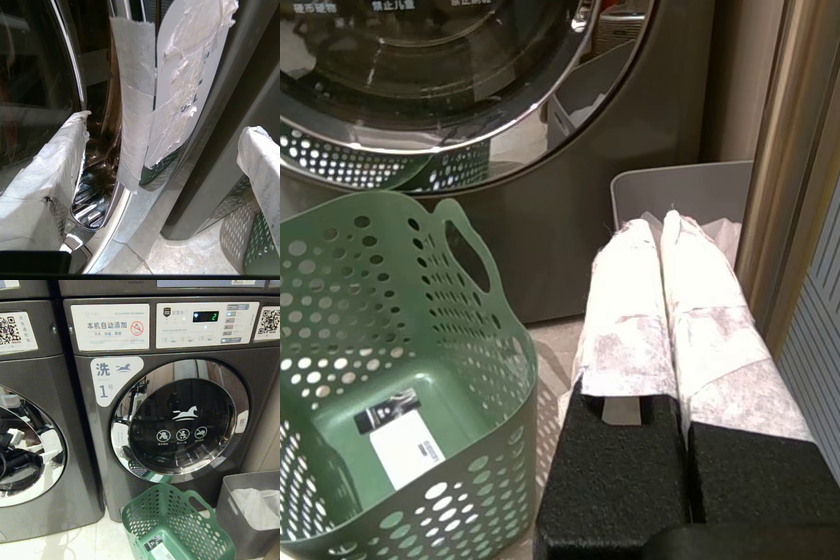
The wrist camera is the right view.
ok so the spot at pixel (497, 500) and the spot at pixel (420, 326), which one is further away from the camera in this shot
A: the spot at pixel (420, 326)
B: the spot at pixel (497, 500)

A: the spot at pixel (420, 326)

Checking: how far is the spot at pixel (787, 167) from my camera right now?
A: 7.0 inches
B: 4.7 inches
C: 10.6 inches
D: 16.0 inches

C: 10.6 inches

Tell me the distance between the camera and the spot at pixel (517, 258).
A: 33.4 inches
B: 71.8 inches

A: 33.4 inches

What depth does the camera see the spot at pixel (691, 37) at?
A: 25.9 inches
B: 47.7 inches

A: 25.9 inches

Quick one: depth of the spot at pixel (478, 53)?
A: 220.4 inches
B: 51.8 inches
C: 25.1 inches
D: 106.9 inches

C: 25.1 inches

